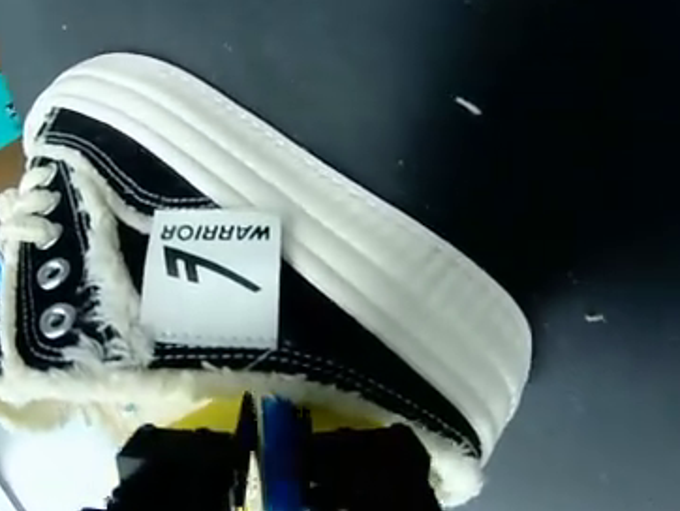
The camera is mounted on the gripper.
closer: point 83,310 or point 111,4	point 83,310
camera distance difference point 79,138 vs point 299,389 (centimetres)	2.7
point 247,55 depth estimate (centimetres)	10.6
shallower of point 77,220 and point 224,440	point 224,440
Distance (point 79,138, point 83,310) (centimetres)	6.8
